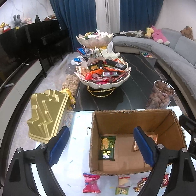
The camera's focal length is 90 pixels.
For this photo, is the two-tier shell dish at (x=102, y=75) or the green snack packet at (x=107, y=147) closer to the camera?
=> green snack packet
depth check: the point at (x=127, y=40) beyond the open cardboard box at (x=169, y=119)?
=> Yes.
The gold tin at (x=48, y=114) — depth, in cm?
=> 25.1
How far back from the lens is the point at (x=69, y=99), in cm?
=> 35.4
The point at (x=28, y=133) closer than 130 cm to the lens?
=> Yes.
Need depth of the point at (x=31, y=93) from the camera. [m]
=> 1.229
